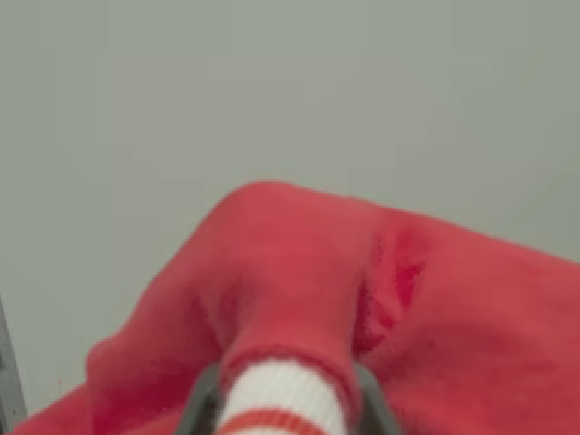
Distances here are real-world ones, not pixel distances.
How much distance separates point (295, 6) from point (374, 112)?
139 millimetres

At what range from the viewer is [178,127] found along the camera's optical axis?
0.677m

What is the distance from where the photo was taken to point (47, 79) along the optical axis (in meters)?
0.608

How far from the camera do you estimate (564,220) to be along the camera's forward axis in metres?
1.011

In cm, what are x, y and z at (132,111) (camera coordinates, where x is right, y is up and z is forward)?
(-13.4, 8.9, 65.3)

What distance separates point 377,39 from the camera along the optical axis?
0.792m

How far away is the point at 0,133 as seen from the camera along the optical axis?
591mm

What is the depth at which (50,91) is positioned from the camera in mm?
611

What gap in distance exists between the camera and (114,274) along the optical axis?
2.150 ft

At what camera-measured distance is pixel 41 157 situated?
61.0cm

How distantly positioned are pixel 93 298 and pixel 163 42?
22.9 centimetres

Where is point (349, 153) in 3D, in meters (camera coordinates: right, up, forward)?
(0.063, 0.065, 0.788)

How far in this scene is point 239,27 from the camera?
703 millimetres

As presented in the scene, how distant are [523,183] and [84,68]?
0.575m

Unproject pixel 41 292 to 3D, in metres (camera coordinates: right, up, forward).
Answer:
(-0.208, -0.064, 0.619)
